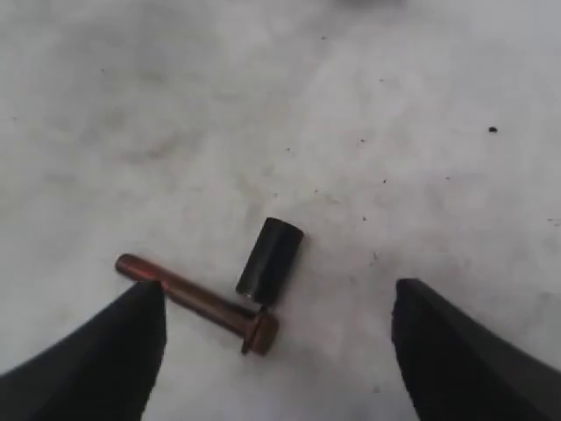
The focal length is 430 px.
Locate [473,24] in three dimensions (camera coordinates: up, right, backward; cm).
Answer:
(8.7, 10.1, -22.5)

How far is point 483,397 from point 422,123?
0.515ft

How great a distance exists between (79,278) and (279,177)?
0.102 meters

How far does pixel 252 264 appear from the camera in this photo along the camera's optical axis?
180mm

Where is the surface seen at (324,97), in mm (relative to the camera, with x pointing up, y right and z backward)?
(47, 22, -216)

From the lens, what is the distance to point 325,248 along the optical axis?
0.640 feet

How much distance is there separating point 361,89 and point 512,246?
101 mm

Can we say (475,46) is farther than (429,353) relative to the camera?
Yes

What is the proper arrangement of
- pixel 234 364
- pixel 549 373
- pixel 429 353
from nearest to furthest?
pixel 549 373, pixel 429 353, pixel 234 364

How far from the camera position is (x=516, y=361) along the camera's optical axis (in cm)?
7.7

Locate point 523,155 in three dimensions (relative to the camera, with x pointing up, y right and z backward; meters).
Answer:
(0.017, 0.115, -0.204)

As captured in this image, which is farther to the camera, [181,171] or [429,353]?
[181,171]

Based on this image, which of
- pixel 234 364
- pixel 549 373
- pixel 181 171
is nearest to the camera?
pixel 549 373

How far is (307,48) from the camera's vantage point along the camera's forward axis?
0.224m

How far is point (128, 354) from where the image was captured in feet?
0.303

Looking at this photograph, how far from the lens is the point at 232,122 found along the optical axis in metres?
0.214

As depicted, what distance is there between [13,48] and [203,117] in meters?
0.113

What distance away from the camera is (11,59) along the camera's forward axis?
229 millimetres

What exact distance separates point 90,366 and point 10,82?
0.204m

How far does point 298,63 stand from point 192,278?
4.72 inches

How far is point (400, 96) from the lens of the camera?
0.215 metres

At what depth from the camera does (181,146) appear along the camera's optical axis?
21.1 cm

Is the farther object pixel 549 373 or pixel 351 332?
pixel 351 332
